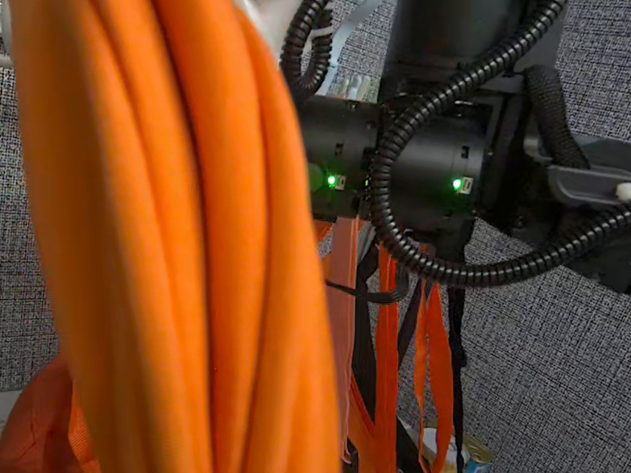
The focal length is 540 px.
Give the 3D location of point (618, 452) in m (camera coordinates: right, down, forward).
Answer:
(0.407, 0.286, 0.839)

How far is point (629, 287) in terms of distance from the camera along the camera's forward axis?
31.4cm

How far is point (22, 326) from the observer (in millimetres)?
719

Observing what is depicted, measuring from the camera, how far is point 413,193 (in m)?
0.269

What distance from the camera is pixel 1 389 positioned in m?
0.714

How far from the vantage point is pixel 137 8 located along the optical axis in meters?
0.063

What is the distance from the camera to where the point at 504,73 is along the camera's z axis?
0.269 meters

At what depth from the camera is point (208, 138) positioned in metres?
0.065

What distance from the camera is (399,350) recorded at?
605 millimetres

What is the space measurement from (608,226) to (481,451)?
70.1 cm

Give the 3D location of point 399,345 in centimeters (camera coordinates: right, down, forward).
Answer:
(8.3, 11.2, 60.8)

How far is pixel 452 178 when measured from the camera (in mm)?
269

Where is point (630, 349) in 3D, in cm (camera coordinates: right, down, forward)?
(41.4, 15.0, 83.9)

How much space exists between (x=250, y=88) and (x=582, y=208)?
24.3cm

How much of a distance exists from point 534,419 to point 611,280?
681 mm

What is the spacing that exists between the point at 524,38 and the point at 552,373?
2.440 feet
